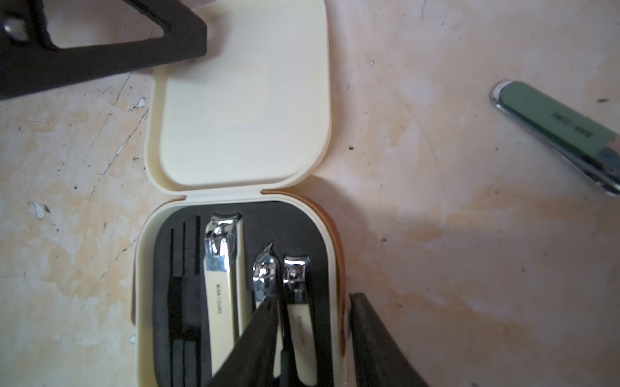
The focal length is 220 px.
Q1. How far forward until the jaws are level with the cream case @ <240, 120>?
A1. 6.3 cm

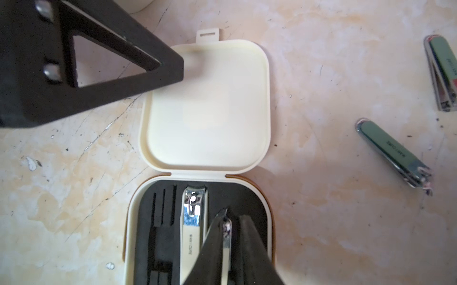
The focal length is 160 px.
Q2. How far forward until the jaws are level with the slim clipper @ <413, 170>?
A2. 2.9 cm

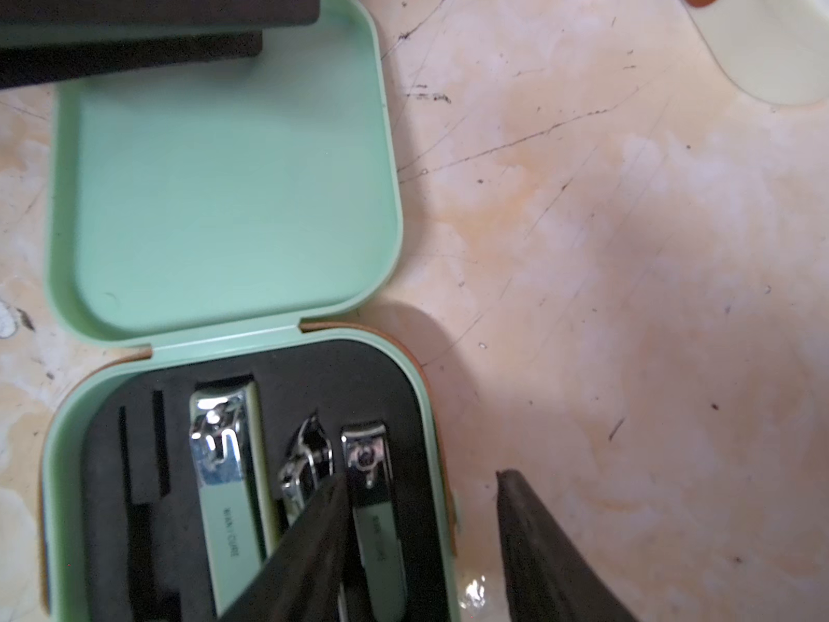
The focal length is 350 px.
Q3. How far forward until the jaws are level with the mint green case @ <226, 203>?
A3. 5.1 cm

